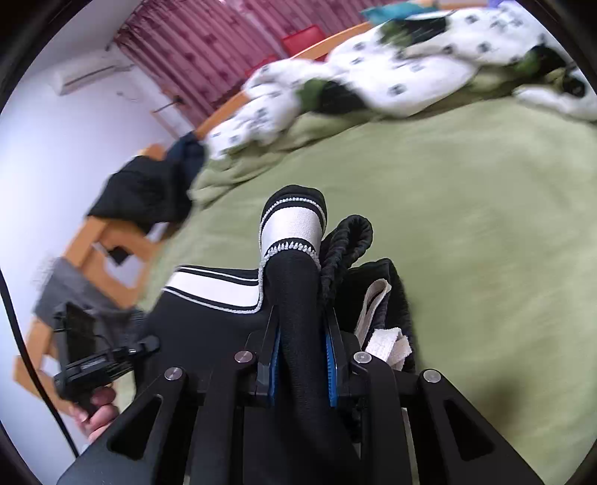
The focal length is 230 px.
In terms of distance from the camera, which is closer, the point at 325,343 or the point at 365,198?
the point at 325,343

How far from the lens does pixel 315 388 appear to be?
0.273 ft

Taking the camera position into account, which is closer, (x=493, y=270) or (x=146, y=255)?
(x=493, y=270)

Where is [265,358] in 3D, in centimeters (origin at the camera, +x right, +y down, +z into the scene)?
(-1.4, 3.9, 7.8)

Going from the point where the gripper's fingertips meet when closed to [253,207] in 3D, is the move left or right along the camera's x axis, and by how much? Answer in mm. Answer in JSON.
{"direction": "left", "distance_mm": 126}

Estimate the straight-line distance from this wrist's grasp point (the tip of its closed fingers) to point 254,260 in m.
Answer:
0.311

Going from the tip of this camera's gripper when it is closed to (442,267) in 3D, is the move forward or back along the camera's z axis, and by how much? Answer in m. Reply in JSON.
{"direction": "forward", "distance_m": 0.089}

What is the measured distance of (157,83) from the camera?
5.257 feet

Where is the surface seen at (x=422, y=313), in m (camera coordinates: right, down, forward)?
(0.120, 0.060, 0.204)

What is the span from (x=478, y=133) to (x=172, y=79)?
2662 millimetres

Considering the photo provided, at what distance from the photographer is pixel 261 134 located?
600 mm

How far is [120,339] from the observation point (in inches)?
22.37

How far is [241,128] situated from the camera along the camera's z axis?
23.42 inches

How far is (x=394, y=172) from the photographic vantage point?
346 millimetres

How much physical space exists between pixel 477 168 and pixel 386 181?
154 millimetres

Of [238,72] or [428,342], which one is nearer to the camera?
[428,342]

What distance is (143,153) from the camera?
882mm

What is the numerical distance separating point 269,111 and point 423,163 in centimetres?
43.8

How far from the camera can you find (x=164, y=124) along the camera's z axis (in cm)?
169.0

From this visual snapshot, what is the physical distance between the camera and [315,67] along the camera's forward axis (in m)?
0.480

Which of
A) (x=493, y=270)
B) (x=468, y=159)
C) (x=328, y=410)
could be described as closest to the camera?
(x=328, y=410)

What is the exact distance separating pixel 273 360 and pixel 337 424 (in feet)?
0.133

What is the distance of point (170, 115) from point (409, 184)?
2588mm

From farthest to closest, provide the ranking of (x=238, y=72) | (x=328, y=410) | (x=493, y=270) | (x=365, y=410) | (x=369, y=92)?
(x=238, y=72) > (x=369, y=92) > (x=493, y=270) > (x=328, y=410) > (x=365, y=410)

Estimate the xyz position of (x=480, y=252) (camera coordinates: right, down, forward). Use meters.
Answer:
(0.193, -0.003, 0.197)

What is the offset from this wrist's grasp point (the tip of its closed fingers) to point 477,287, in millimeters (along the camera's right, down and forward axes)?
(174, -3, 51)

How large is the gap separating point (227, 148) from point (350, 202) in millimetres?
493
